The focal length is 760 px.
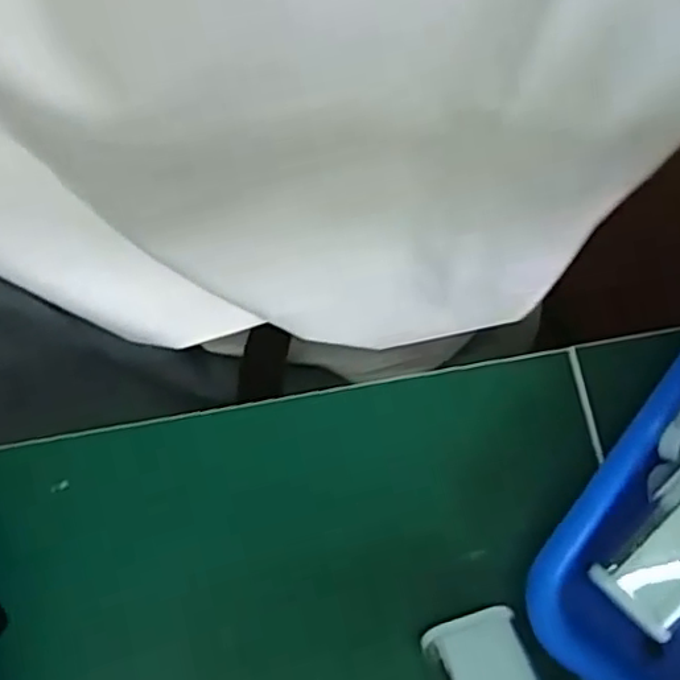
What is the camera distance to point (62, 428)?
0.423 m

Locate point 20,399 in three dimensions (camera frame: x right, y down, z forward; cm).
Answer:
(-17.9, 3.5, 43.1)

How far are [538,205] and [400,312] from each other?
9.1 centimetres

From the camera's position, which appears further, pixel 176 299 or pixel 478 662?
pixel 176 299

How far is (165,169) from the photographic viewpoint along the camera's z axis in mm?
244

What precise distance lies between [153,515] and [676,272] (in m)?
0.344

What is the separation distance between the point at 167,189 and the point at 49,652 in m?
0.244

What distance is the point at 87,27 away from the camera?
0.201 meters

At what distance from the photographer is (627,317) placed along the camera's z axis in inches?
19.79

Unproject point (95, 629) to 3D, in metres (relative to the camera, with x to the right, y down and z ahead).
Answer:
(-0.122, 0.145, 0.377)

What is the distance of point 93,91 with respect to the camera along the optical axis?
0.708 feet

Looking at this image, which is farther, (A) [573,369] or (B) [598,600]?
(A) [573,369]

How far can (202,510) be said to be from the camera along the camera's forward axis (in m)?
0.406

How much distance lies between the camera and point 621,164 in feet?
0.854

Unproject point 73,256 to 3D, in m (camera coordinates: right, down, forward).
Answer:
(-0.105, -0.032, 0.306)

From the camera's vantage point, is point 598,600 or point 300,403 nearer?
point 598,600

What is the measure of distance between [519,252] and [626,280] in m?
0.228

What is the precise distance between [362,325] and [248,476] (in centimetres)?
11.4

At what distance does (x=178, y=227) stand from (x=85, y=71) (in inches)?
2.84

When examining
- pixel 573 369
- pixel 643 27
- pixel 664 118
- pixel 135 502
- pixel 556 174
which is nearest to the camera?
pixel 643 27

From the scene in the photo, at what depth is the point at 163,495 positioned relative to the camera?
0.403 metres

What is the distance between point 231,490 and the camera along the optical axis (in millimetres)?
410

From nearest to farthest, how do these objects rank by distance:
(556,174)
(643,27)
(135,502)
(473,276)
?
(643,27)
(556,174)
(473,276)
(135,502)
